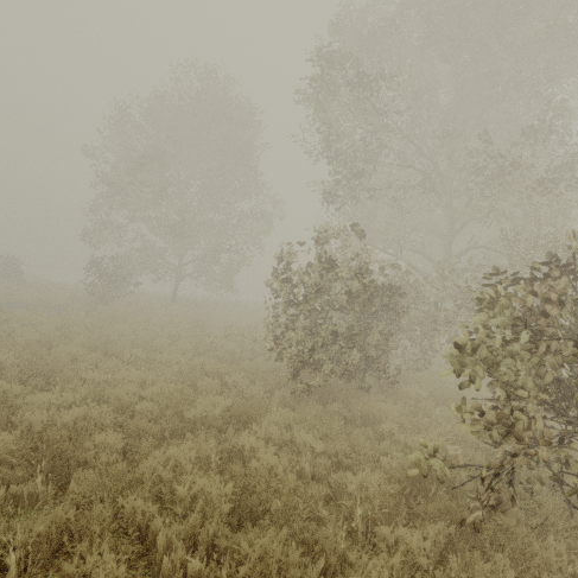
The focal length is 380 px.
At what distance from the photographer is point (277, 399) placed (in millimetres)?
7564

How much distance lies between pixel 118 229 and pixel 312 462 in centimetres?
2373

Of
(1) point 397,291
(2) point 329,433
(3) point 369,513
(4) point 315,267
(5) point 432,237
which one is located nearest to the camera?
(3) point 369,513

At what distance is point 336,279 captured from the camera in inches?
360

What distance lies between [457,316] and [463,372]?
8.08 metres

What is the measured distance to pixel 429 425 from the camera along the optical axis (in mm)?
7870

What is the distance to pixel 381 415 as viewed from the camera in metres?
7.50

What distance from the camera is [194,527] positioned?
13.0ft

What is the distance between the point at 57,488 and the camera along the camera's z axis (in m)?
4.79

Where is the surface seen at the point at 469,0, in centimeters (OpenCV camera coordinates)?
(620, -987, 1265)

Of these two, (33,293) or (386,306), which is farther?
(33,293)

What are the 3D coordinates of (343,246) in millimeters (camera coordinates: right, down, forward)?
(1306, -1011, 8907)

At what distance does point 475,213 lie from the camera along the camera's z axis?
1275 cm

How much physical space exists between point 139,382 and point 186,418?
2341mm

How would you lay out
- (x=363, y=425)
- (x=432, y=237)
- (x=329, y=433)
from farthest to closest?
(x=432, y=237) > (x=363, y=425) > (x=329, y=433)

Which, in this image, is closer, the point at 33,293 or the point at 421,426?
the point at 421,426

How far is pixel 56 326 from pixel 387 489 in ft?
38.3

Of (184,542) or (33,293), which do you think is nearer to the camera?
(184,542)

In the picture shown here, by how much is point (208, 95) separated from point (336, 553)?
78.5 ft

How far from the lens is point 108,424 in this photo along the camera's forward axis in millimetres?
5519

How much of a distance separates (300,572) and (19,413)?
4816mm

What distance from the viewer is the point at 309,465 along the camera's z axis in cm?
555

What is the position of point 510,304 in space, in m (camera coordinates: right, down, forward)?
(3.29, 0.23, 5.50)
